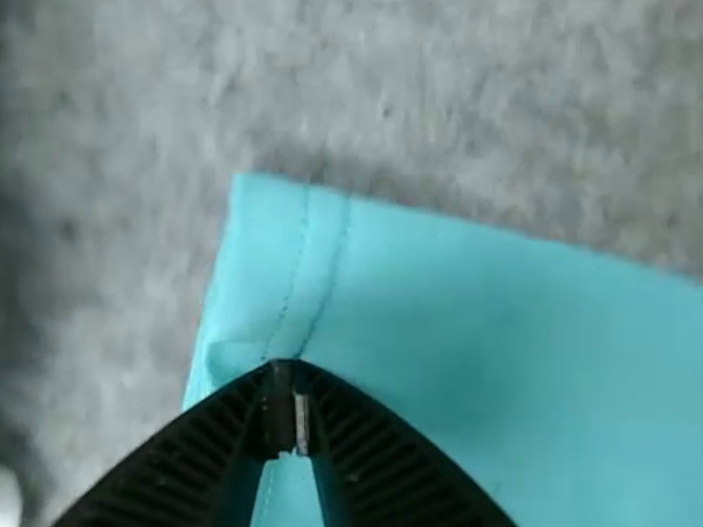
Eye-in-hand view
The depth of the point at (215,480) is 9.2 cm.
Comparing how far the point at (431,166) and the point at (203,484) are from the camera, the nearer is the point at (203,484).
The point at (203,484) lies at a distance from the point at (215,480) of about 0.2 cm.
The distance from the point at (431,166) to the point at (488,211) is 1.4 cm.
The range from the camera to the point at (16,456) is 12.4 cm.
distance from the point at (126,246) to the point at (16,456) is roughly 5.3 cm
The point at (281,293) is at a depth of 11.9 cm.
